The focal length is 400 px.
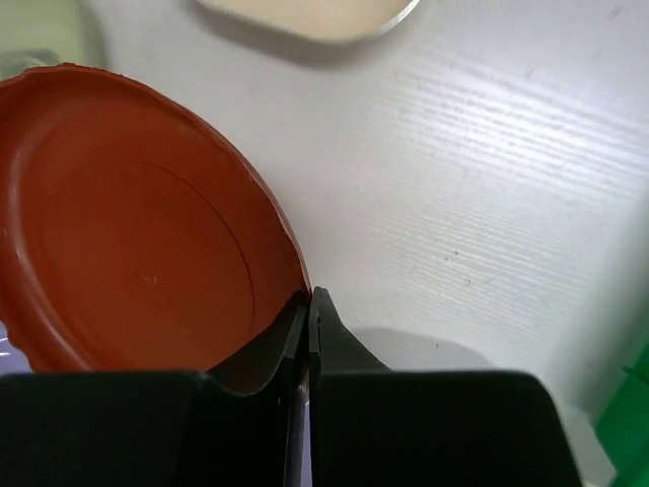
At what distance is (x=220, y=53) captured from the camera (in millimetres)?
226

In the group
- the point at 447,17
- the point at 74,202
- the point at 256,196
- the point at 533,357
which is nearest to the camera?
the point at 256,196

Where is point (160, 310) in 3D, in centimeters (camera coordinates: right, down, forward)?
(-7.4, 2.9, 17.7)

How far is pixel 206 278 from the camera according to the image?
16.5 centimetres

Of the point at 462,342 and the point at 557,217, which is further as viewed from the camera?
the point at 462,342

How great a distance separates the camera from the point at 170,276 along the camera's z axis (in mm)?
170

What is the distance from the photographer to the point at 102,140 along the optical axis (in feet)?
0.503

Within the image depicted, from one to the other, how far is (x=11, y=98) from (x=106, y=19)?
0.121 metres

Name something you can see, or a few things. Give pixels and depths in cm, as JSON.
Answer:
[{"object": "red plate", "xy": [132, 223], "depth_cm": 16.6}]

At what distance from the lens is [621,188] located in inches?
8.07

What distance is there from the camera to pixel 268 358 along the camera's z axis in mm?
84

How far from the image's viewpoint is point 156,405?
3.2 centimetres

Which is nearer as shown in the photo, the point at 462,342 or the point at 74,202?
the point at 74,202

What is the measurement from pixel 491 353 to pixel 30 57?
33.4cm

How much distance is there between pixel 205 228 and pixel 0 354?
0.816ft

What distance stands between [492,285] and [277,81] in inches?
6.58

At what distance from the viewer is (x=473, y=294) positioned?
0.230 metres

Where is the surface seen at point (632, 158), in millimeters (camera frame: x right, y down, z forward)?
(155, -45, 201)
